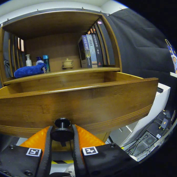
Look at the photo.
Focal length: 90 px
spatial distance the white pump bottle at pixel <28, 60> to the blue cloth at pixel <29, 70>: 25.4 cm
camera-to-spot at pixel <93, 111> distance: 16.2 cm
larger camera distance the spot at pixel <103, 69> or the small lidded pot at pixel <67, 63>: the small lidded pot at pixel <67, 63>
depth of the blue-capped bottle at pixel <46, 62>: 56.1 cm
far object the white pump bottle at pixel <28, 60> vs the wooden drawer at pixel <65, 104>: the white pump bottle
